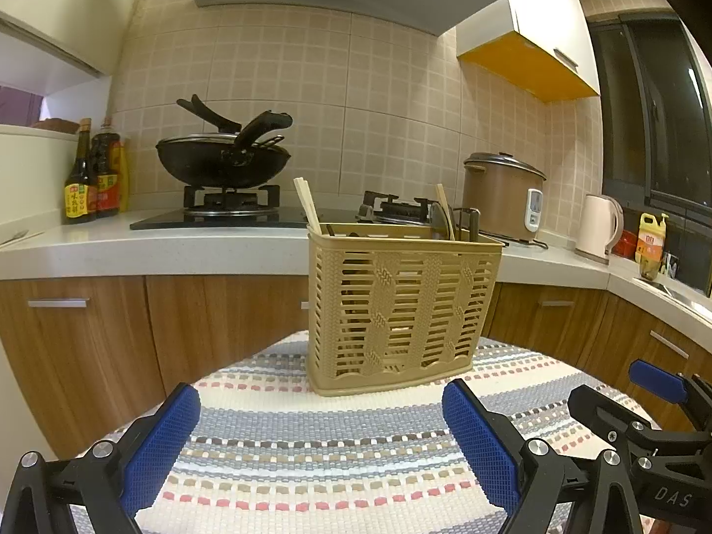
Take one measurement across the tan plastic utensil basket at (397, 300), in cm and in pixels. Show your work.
True size ≈ 16.3 cm
Edges: (403, 387), (405, 225)
Apparent size = sqrt((405 - 403)^2 + (387 - 225)^2) = 162 px
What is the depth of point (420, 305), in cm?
25.2
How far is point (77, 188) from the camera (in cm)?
51.9
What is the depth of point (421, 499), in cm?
16.6
